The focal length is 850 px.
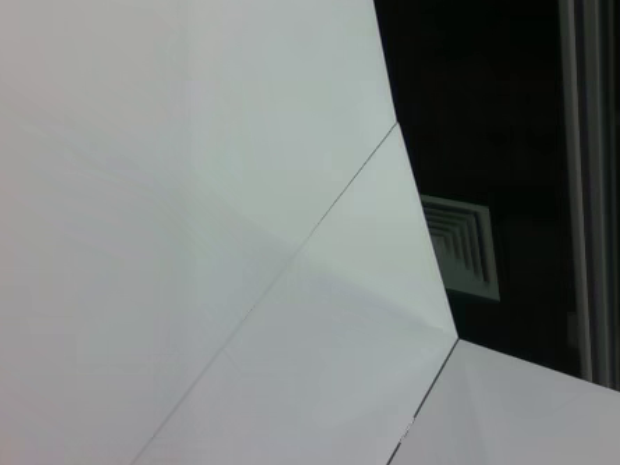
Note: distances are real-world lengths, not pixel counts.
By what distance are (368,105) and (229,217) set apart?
11.28 inches

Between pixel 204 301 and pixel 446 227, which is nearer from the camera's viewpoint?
pixel 204 301

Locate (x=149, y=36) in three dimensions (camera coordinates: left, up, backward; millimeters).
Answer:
(128, 157, -684)

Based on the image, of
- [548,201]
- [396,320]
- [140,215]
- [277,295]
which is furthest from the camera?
[548,201]

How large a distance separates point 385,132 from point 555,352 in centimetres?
338.6

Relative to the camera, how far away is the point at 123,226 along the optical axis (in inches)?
27.19

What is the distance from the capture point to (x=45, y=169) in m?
0.61

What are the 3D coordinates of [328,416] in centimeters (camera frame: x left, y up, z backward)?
(-2.2, -22.3, -101.9)

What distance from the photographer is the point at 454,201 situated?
12.461 feet

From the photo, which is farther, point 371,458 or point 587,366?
point 587,366

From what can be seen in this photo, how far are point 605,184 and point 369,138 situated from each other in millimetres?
2277

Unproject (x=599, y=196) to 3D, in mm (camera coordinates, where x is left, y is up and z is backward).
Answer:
(-1053, 129, -3086)

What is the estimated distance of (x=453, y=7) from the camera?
3.12 metres

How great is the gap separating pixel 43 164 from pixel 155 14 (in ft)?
0.53

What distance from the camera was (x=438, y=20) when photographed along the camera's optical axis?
10.511ft

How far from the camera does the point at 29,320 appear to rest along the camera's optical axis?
0.62 meters

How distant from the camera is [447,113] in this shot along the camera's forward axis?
3.48 metres

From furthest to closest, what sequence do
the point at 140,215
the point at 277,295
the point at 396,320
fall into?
1. the point at 396,320
2. the point at 277,295
3. the point at 140,215

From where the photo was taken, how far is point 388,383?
3.771ft

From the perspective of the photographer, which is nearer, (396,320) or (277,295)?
(277,295)

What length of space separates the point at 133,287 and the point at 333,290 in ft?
1.14

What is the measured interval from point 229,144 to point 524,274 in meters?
3.31

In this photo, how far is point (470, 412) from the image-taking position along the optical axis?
1215mm
